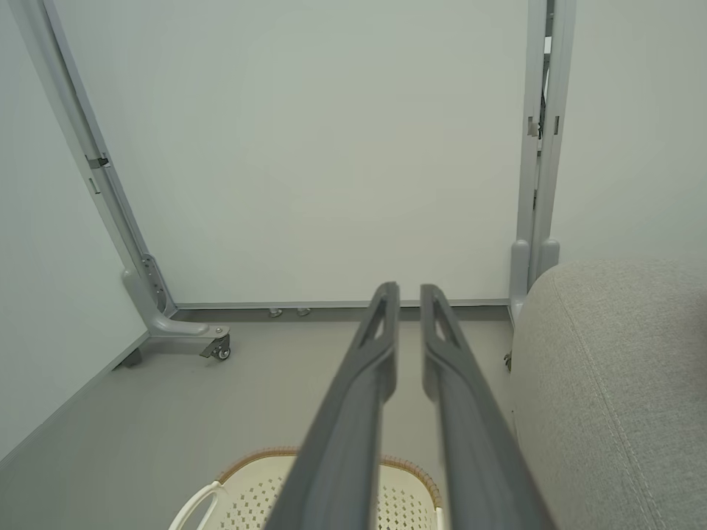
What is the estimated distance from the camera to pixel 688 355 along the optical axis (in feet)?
0.894

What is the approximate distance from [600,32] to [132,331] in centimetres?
118.5

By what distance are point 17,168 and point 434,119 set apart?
2.565 ft

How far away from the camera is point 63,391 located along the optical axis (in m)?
0.766

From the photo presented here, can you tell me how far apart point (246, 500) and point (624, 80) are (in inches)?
36.72

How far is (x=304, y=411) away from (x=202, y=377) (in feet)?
1.012

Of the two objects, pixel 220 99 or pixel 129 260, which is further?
pixel 129 260

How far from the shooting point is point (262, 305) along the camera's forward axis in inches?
40.71

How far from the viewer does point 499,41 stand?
634 millimetres

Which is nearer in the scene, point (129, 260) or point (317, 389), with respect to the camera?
point (317, 389)

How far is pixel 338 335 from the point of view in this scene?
3.172ft

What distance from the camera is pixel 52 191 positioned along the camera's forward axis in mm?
753

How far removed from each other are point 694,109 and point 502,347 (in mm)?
612

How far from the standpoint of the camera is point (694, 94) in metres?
0.582

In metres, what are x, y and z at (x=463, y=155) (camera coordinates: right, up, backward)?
(0.232, 0.231, -0.737)

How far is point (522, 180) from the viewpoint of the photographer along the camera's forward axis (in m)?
0.733

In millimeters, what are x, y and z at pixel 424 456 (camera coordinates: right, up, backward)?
(124, -334, -618)

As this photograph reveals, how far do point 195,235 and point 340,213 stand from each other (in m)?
0.392

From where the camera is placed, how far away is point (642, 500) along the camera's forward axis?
0.699 ft

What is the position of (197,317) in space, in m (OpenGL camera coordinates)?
(-0.468, -0.160, -1.149)

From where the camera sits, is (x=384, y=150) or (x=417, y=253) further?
(x=417, y=253)
